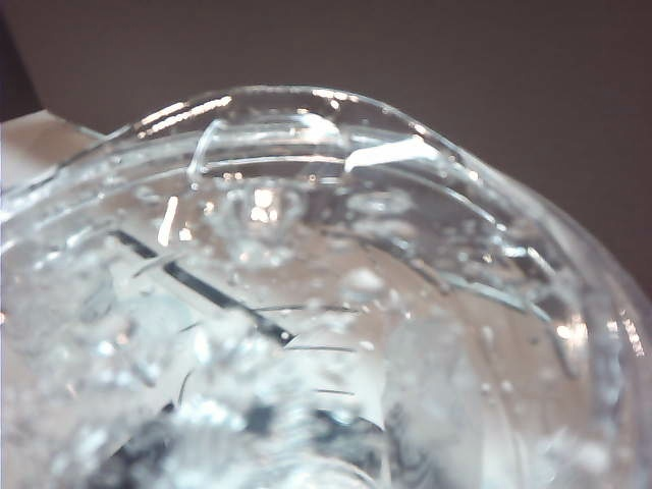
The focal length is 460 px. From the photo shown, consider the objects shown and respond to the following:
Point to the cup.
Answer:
(306, 275)

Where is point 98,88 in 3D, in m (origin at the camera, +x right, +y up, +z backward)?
(-0.329, 0.218, -0.657)

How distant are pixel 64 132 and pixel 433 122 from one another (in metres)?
0.743

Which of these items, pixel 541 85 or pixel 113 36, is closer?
pixel 541 85

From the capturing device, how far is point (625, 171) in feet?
0.848

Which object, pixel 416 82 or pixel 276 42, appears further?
pixel 276 42

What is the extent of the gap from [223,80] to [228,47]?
0.134ft

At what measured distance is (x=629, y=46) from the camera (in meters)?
0.226

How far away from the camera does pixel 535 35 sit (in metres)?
0.251

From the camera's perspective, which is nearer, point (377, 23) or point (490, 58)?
point (490, 58)

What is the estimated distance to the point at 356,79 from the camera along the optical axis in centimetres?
34.8

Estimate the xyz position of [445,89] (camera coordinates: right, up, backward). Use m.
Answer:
(0.074, 0.101, -0.304)

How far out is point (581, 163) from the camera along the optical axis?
27.2 centimetres

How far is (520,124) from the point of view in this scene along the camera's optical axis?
28.4 centimetres

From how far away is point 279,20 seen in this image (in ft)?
1.202

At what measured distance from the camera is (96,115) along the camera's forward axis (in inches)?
28.31

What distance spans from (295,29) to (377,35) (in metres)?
0.078

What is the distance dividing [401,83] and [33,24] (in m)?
0.650
